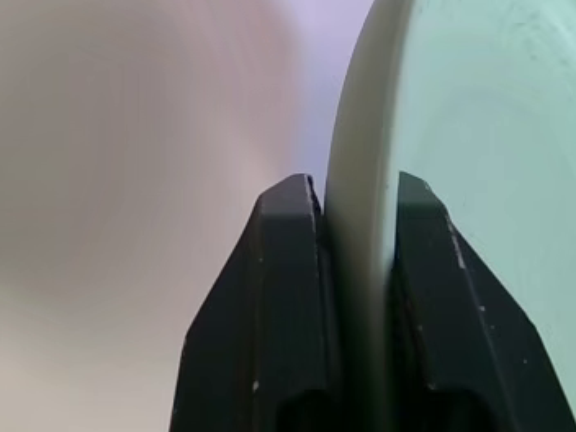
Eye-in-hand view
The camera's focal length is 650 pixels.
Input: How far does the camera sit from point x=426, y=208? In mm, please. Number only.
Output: 77
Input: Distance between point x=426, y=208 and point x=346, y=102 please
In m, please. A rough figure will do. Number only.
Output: 0.02
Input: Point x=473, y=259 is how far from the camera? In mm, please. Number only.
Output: 73
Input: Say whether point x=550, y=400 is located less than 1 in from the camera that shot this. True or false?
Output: False
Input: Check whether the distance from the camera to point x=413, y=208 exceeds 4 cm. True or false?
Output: True
